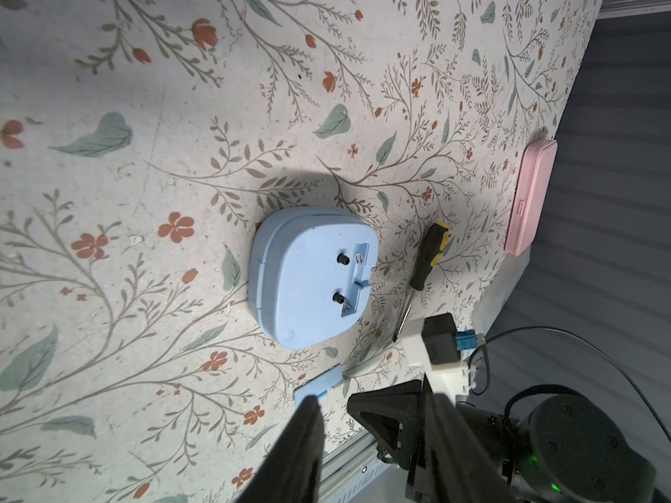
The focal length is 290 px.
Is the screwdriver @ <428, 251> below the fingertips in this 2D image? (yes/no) no
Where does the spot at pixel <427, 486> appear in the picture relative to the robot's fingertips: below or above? below
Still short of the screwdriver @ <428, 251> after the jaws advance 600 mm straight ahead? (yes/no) no
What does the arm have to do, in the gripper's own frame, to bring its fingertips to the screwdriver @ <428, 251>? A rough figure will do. right 67 mm, down 68 mm and forward 234 mm
